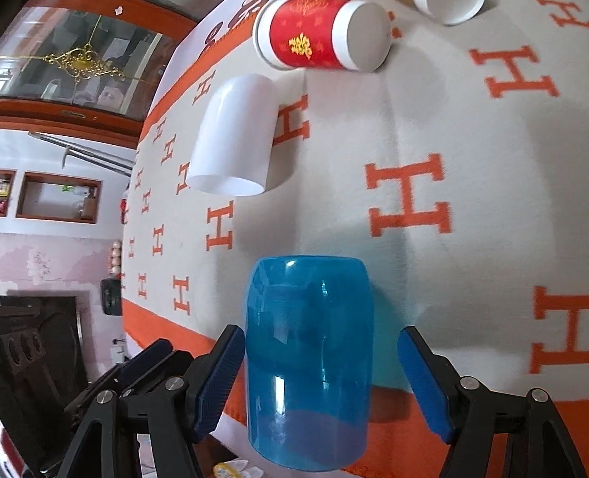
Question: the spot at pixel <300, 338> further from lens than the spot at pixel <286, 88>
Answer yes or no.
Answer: No

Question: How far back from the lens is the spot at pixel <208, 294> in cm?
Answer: Looking through the camera, the spot at pixel <208, 294> is about 25.7 centimeters away.

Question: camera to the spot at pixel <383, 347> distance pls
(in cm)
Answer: The distance from the camera to the spot at pixel <383, 347> is 13.6 centimeters.

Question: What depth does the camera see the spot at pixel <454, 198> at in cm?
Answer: The distance from the camera to the spot at pixel <454, 198> is 12.0 centimeters.

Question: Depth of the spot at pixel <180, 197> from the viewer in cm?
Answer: The spot at pixel <180, 197> lies at roughly 32.9 centimeters from the camera.

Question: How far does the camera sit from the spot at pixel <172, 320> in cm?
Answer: Seen from the camera, the spot at pixel <172, 320> lies at a depth of 31.8 centimeters.

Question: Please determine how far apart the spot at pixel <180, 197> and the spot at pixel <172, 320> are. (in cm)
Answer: A string stretched from the spot at pixel <180, 197> to the spot at pixel <172, 320> would measure 16.4 centimeters.

